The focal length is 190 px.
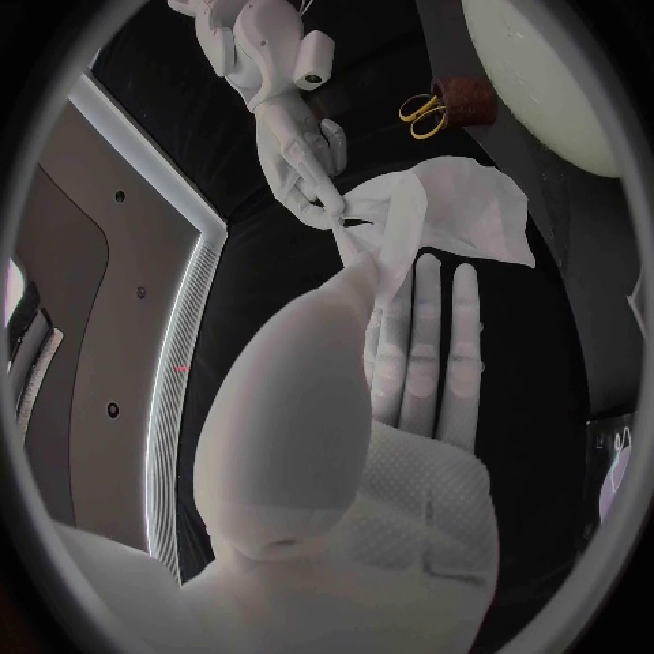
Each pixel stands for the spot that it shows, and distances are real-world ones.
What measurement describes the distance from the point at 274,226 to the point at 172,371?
1024 mm

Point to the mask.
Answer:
[439,213]

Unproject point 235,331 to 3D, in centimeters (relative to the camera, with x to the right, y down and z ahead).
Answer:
(-50.3, 1.1, 91.8)

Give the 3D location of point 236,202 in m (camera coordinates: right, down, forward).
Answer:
(-0.713, -0.780, 1.200)

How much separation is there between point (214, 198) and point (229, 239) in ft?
1.006

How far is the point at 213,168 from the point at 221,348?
982 mm

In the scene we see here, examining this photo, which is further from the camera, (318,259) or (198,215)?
(198,215)

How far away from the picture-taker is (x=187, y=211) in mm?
1053

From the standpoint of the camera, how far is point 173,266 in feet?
3.312

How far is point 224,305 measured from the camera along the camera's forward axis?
1.058m

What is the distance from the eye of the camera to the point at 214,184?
42.16 inches

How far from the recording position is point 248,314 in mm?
897

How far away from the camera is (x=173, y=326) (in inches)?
39.84

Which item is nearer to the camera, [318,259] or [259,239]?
[318,259]

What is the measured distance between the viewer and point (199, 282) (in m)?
1.183

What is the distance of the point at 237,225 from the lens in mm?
1329

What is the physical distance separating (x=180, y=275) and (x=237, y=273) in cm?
48.1
